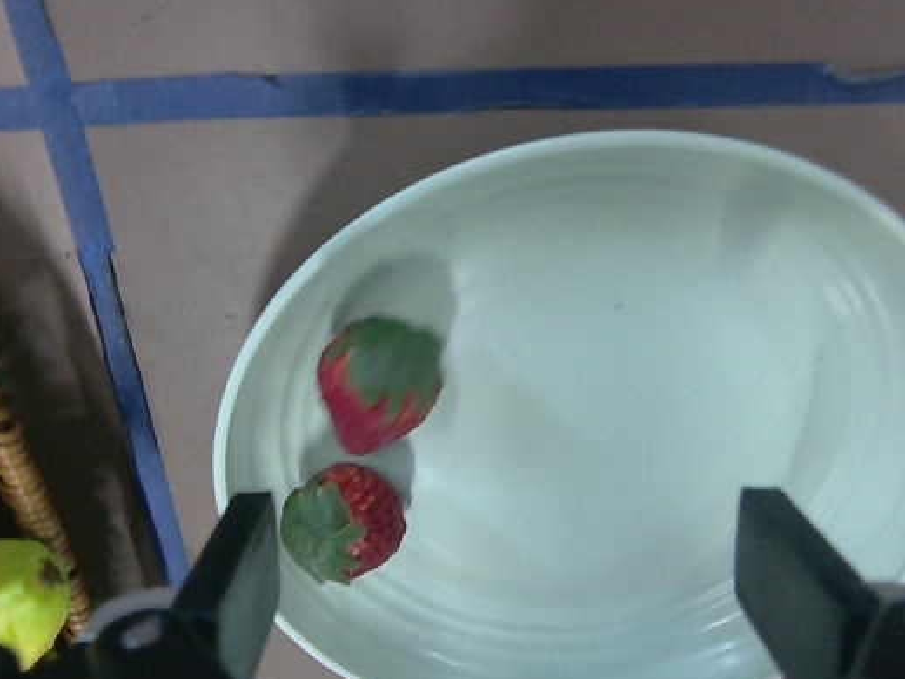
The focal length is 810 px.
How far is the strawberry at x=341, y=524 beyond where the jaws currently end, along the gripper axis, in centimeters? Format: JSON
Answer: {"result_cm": 4.8}
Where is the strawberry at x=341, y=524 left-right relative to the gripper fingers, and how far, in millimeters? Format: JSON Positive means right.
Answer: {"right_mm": -40}
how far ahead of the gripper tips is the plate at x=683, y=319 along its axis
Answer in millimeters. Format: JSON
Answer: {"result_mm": 56}
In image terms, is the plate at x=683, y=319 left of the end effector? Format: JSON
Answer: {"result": false}
